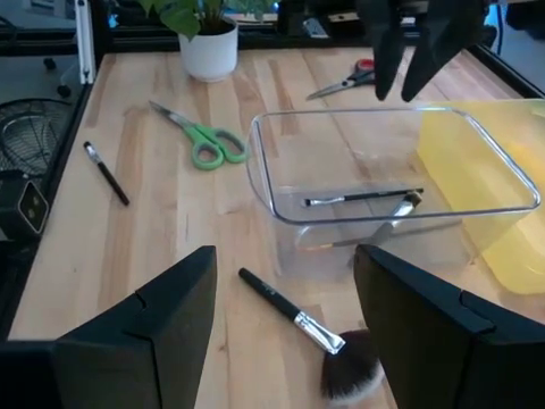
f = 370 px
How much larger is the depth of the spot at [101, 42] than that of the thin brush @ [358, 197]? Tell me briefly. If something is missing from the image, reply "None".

Estimated 202 millimetres.

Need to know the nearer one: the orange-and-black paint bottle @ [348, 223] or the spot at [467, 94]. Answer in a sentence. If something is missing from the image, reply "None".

None

